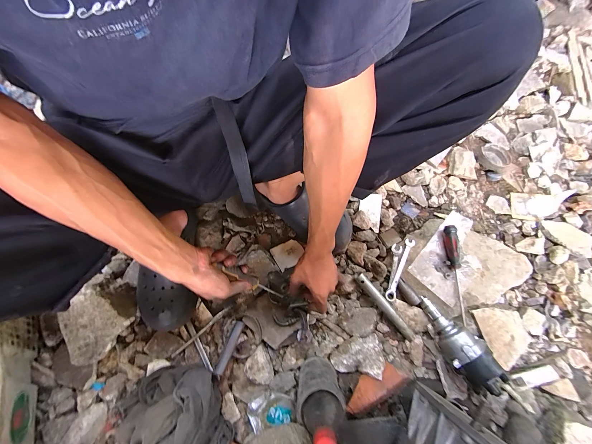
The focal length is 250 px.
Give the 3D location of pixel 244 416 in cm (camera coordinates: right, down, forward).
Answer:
(-10.0, 37.8, 48.8)

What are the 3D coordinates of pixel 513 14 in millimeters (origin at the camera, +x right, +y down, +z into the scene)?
(179, -171, 208)

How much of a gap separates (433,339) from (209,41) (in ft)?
2.10

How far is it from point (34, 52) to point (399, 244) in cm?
62.2

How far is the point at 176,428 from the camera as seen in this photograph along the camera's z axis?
16.23 inches

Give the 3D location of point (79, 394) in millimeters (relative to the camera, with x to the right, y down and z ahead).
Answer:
(-422, 337, 492)

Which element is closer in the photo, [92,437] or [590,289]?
[92,437]

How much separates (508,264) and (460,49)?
563 millimetres

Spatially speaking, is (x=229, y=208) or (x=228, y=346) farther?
(x=229, y=208)

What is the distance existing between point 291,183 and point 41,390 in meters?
0.63

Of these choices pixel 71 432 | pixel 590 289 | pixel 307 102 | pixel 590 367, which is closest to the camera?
pixel 307 102

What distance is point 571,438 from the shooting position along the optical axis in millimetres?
450

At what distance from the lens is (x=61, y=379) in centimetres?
50.6

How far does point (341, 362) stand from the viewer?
0.52 meters

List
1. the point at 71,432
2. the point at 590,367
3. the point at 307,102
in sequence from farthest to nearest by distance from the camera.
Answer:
the point at 590,367 → the point at 71,432 → the point at 307,102

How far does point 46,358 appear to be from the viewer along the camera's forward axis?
20.07 inches

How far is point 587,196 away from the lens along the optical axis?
2.142ft

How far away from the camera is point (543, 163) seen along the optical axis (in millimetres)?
667

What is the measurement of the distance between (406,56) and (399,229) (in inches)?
18.06

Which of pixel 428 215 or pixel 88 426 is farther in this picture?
pixel 428 215

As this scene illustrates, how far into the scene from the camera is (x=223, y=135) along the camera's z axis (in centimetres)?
34.7

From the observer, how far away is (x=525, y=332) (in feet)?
1.79

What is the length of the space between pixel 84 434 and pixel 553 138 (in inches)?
50.24
